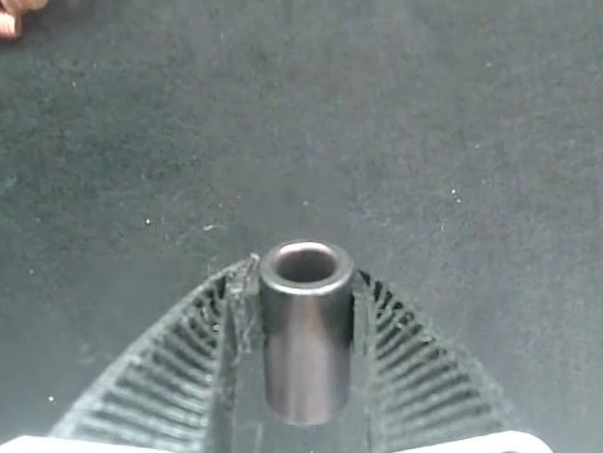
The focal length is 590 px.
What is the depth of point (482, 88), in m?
0.230
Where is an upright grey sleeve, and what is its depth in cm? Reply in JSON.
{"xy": [306, 339], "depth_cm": 12.0}
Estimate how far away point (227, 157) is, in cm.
22.3
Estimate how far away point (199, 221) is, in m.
0.222
